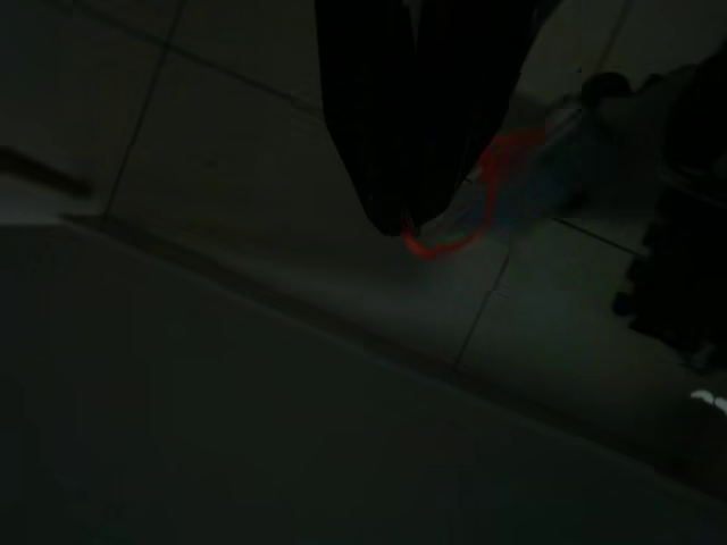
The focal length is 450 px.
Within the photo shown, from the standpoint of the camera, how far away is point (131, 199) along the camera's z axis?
724mm

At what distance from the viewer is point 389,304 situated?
2.280 ft

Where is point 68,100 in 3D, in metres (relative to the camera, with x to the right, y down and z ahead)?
(-0.485, -0.297, 0.730)

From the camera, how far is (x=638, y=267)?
0.660 metres

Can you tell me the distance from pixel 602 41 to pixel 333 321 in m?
0.556

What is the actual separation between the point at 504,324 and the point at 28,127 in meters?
0.839

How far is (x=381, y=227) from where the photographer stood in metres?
0.093

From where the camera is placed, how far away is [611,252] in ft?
2.185

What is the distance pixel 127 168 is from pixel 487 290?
604 millimetres

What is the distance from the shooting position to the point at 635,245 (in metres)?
0.661

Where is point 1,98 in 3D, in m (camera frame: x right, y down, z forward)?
(-0.605, -0.306, 0.743)

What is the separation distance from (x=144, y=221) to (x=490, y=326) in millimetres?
575

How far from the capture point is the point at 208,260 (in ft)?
2.357

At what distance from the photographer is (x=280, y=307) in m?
0.632

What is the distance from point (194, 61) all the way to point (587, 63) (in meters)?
0.580

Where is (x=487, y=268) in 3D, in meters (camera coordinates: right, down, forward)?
(0.188, -0.019, 0.682)

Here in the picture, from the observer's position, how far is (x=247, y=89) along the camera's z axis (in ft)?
2.225

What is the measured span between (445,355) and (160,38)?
2.173 ft
